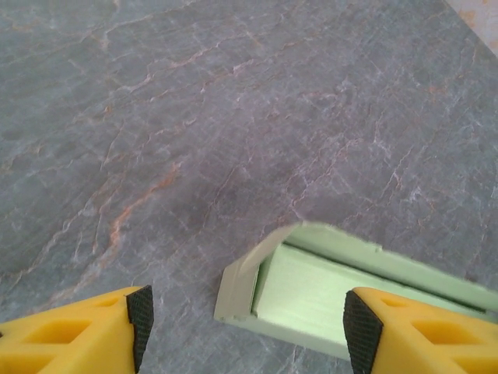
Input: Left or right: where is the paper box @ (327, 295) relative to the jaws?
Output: Right.
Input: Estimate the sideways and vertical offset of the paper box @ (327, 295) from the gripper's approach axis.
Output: Right by 4.1 centimetres; down by 4.8 centimetres.
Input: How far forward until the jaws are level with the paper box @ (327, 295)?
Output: ~5.0 centimetres.
